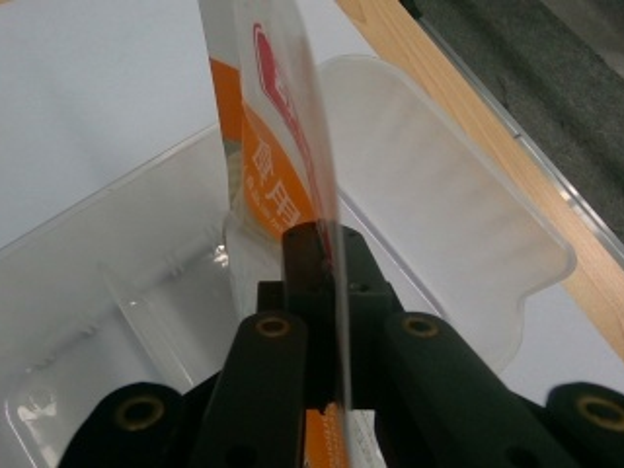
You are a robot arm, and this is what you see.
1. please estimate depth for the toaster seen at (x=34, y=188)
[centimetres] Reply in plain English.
I can't see the toaster here.
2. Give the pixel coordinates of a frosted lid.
(x=445, y=223)
